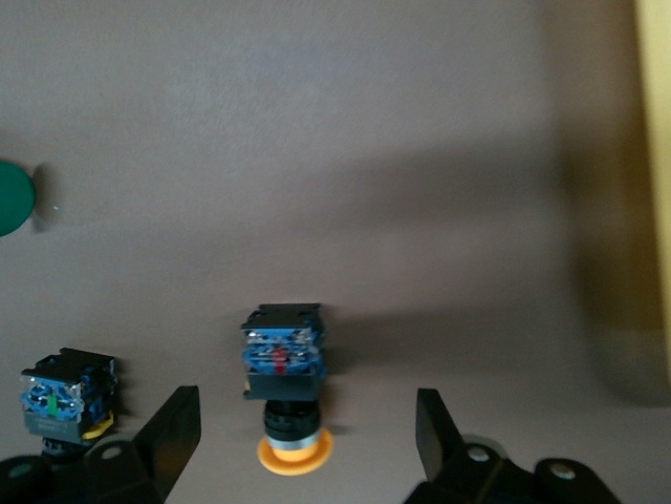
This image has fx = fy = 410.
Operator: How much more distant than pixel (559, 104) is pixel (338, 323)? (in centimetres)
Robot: 4.3 cm
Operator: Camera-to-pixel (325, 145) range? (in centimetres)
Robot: 18.7 cm
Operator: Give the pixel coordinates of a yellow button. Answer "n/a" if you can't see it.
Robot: (285, 392)
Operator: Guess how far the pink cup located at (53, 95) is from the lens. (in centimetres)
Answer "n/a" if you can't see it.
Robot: n/a
